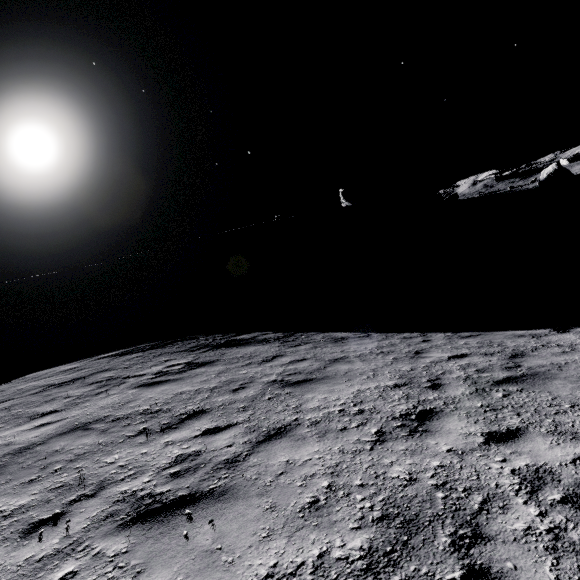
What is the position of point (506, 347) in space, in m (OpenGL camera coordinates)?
(5.53, -1.51, -8.10)

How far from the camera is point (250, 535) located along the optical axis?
2.80m

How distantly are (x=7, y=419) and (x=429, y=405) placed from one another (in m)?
9.51

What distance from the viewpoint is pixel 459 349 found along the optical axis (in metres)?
8.45

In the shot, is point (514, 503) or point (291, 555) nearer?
point (291, 555)

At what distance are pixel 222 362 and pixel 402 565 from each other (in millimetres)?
8323

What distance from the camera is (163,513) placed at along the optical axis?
3301 mm

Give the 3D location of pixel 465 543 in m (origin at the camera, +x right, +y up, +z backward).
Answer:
(1.36, -1.98, -2.42)

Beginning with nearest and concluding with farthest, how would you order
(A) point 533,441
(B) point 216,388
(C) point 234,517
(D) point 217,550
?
1. (D) point 217,550
2. (C) point 234,517
3. (A) point 533,441
4. (B) point 216,388

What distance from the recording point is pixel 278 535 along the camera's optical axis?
275cm

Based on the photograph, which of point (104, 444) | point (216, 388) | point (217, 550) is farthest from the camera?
point (216, 388)

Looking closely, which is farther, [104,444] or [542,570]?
[104,444]

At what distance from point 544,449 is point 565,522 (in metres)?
1.24

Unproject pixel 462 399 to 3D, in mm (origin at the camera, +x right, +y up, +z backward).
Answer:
(2840, -1829, -5199)

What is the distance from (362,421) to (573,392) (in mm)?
3384

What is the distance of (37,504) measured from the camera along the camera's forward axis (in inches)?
151

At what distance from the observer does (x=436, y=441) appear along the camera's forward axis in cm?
398

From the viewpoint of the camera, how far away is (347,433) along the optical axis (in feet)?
14.8

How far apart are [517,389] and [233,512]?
4.97 meters

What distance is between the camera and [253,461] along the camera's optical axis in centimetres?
410

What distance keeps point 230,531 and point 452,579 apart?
1842 mm

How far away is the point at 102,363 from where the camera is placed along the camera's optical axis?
13.2 metres
